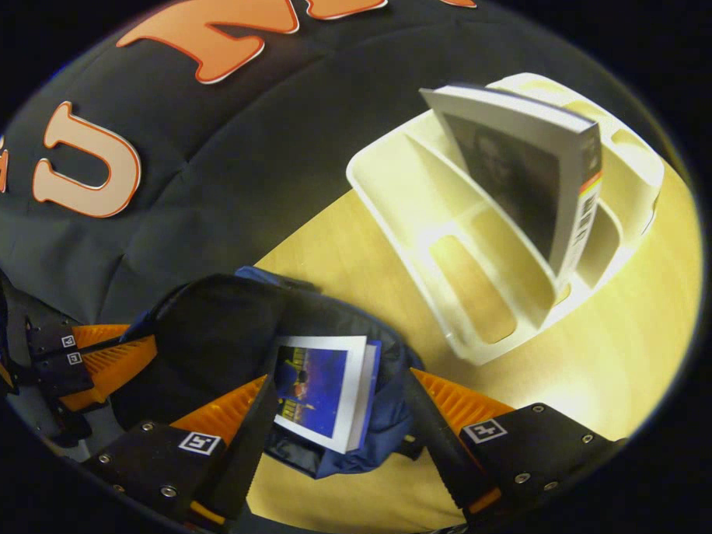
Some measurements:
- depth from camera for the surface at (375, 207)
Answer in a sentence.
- The surface at (375, 207) is at a depth of 23.0 cm.
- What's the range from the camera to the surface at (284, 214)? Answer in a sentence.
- The camera is separated from the surface at (284, 214) by 51.3 cm.
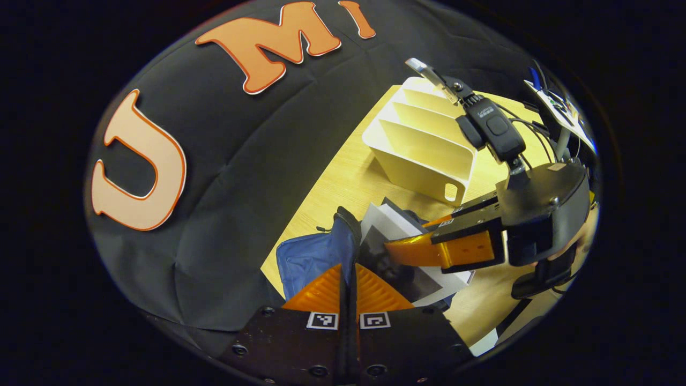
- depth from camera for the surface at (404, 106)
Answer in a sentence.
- The surface at (404, 106) is at a depth of 36.9 cm.
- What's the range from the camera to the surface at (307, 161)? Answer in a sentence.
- The camera is separated from the surface at (307, 161) by 54.5 cm.
